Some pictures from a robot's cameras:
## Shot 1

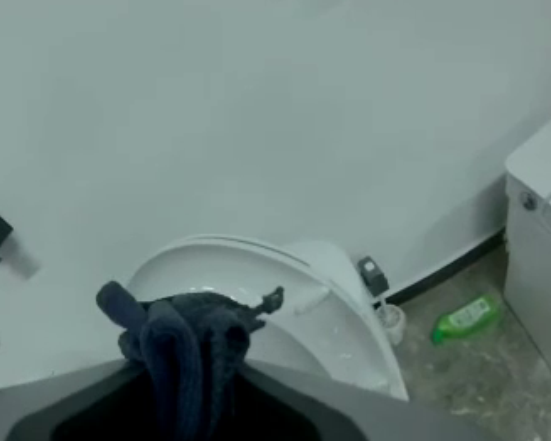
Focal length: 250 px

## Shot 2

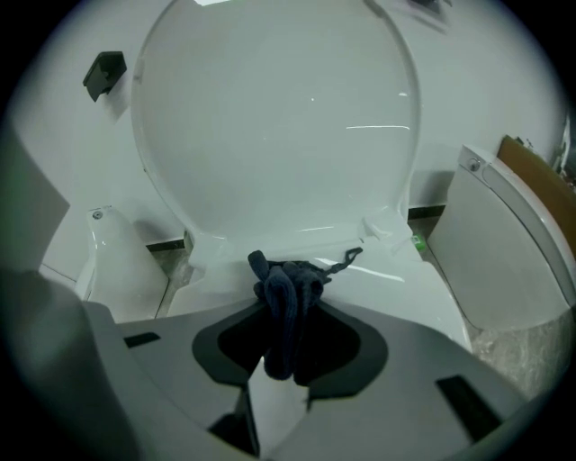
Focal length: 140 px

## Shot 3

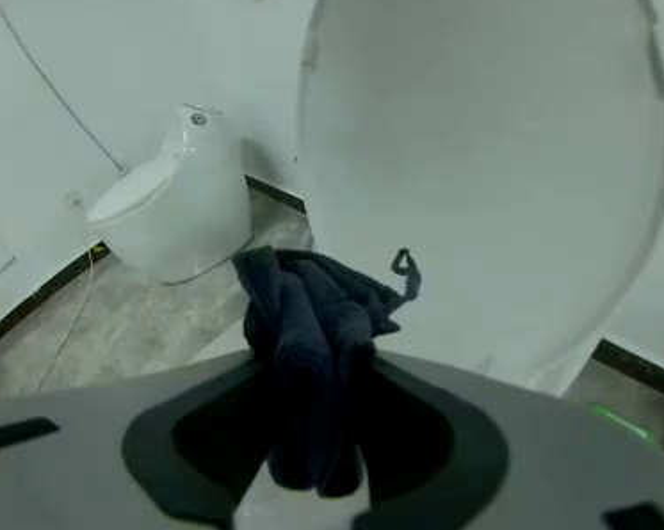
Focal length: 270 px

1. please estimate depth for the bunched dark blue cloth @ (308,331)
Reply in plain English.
The bunched dark blue cloth @ (308,331) sits 3.8 inches from the camera.
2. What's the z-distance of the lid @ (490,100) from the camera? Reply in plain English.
The lid @ (490,100) has a depth from the camera of 6.0 inches.
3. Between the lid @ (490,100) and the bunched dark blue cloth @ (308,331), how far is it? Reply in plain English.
The bunched dark blue cloth @ (308,331) and the lid @ (490,100) sit about 7.5 inches from each other.
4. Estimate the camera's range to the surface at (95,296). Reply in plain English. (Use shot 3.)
The camera is separated from the surface at (95,296) by 43.7 inches.
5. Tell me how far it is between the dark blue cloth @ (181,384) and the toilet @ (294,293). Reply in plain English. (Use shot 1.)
distance from the dark blue cloth @ (181,384) to the toilet @ (294,293) is roughly 8.2 inches
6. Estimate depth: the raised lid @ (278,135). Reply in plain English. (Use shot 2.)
The distance between the lens and the raised lid @ (278,135) is 4.8 inches.
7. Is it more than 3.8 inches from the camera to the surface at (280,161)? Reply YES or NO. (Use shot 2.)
YES
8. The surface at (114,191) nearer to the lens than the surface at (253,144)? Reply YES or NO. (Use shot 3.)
YES
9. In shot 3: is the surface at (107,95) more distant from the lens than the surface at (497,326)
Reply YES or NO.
YES
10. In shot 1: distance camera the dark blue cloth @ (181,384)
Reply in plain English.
As far as I can tell, the dark blue cloth @ (181,384) is 3.2 inches from the camera.
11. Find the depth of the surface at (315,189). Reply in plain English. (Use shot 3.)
The distance between the lens and the surface at (315,189) is 12.9 inches.
